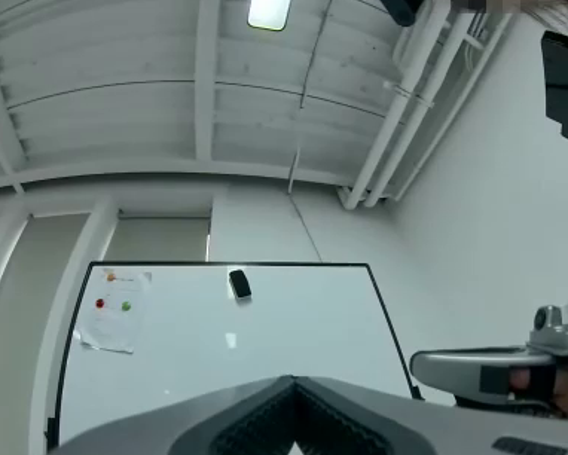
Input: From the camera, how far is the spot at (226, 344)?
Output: 643 millimetres.
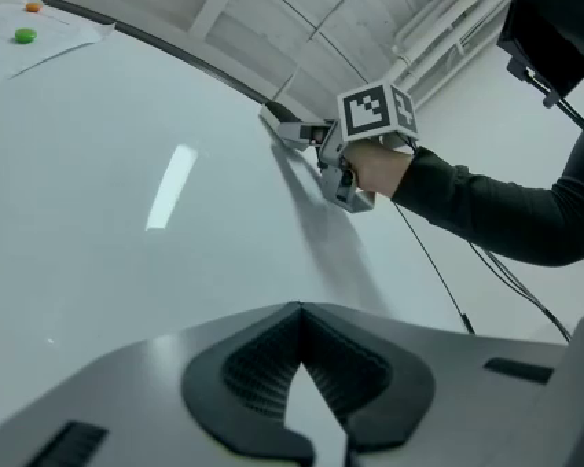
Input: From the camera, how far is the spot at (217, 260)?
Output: 145 millimetres.
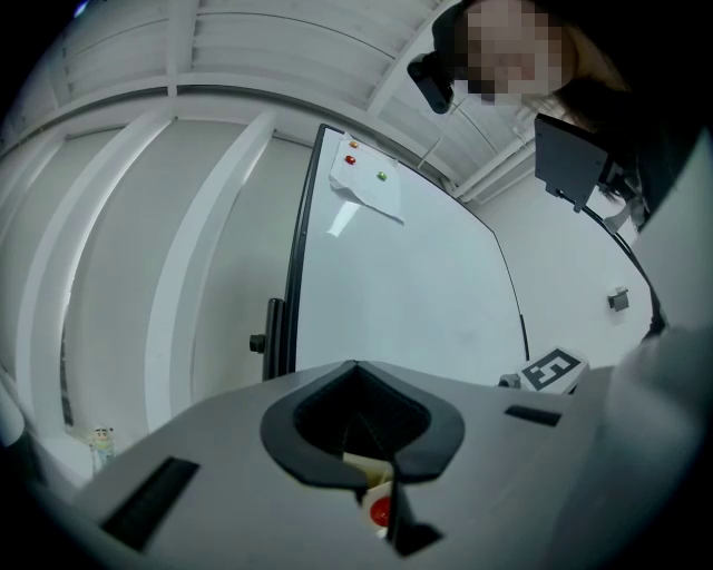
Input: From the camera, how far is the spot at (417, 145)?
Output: 1256 millimetres.
